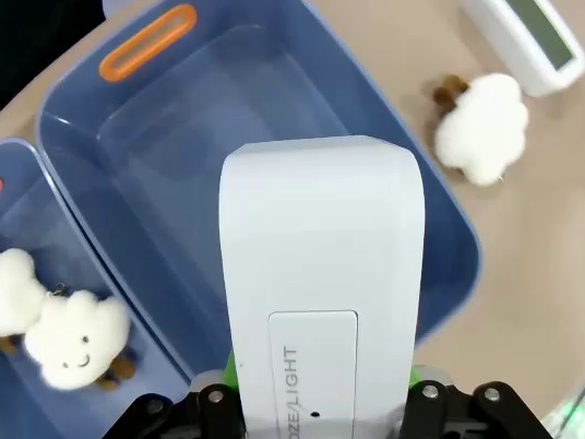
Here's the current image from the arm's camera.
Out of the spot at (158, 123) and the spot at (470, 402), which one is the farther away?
the spot at (158, 123)
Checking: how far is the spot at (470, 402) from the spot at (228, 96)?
around 28.7 cm
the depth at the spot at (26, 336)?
around 26.5 cm
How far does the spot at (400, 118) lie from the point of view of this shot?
around 23.1 cm
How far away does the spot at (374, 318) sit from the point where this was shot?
around 8.7 cm
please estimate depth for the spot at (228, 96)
around 31.5 cm
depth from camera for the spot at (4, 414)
around 25.4 cm
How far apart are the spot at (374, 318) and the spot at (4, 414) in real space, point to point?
around 35.5 cm
